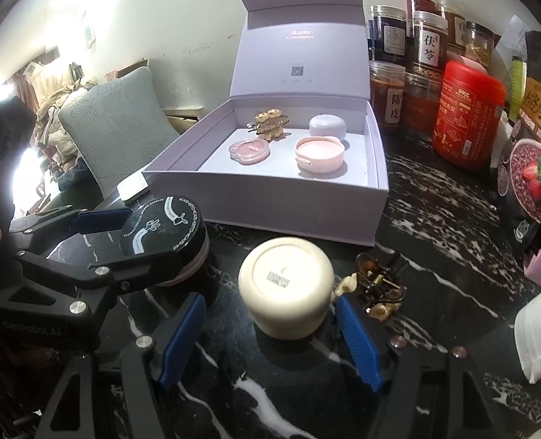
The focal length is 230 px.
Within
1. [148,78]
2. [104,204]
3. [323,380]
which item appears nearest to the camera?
[323,380]

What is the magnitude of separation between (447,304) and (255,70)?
15.81 inches

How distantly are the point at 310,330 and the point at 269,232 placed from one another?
0.326 feet

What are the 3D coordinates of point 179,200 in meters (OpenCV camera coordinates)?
(-0.070, -0.015, 0.169)

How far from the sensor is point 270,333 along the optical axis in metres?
0.13

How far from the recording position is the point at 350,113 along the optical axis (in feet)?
0.99

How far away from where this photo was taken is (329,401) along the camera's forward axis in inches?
4.02

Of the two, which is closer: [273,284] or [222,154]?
[273,284]

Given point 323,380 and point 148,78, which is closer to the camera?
point 323,380

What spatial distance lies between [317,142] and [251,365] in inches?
9.70

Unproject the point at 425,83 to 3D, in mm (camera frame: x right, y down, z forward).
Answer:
(239, -217, 250)

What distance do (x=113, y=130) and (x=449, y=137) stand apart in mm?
979

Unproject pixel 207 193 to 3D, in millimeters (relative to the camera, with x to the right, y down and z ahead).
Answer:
(-55, -23, 194)

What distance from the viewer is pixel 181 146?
25.3cm

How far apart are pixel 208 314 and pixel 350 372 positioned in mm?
107

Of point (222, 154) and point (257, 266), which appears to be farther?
point (222, 154)

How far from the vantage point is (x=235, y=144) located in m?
0.30

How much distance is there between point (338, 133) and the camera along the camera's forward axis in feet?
0.89

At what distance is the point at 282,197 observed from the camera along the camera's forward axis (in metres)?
0.17

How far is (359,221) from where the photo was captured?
0.17 metres

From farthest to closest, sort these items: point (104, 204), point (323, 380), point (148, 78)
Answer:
point (148, 78) > point (104, 204) > point (323, 380)

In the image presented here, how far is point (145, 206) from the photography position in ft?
0.55

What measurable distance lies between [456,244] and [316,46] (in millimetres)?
343
